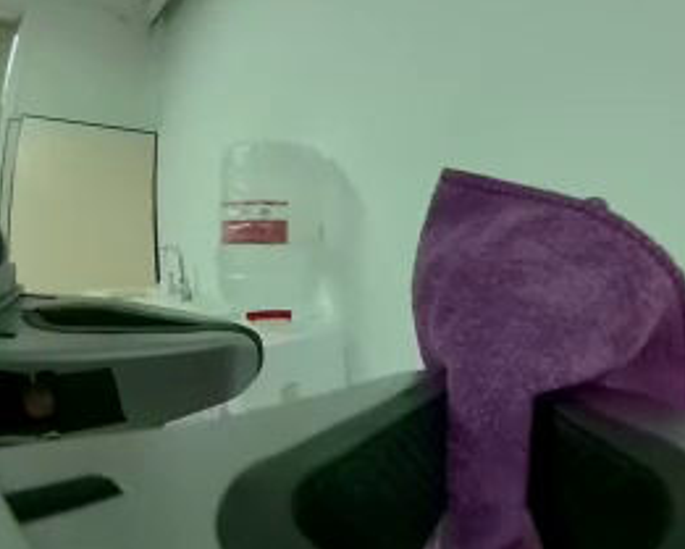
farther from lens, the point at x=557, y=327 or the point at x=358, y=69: point at x=358, y=69
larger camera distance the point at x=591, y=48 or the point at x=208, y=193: point at x=208, y=193
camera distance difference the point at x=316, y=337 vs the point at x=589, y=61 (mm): 547
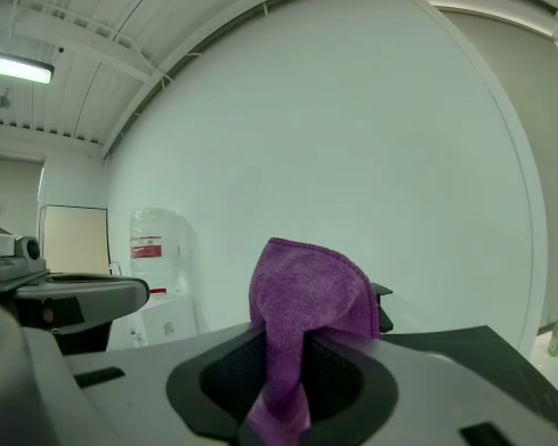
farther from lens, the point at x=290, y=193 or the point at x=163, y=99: point at x=163, y=99
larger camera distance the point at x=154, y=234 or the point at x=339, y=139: point at x=154, y=234
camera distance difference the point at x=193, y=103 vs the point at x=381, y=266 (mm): 541
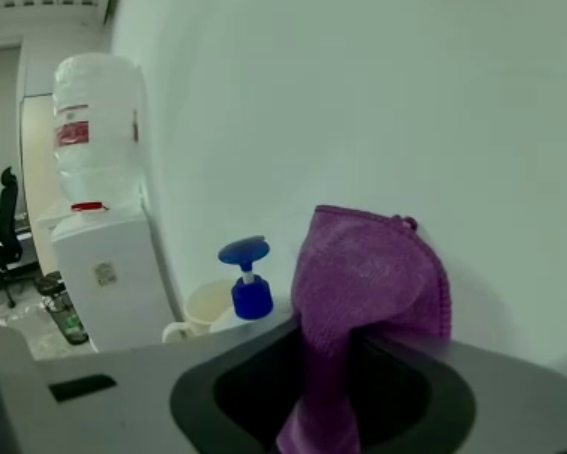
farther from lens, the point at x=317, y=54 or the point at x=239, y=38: point at x=239, y=38
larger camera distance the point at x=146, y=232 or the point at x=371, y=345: point at x=146, y=232
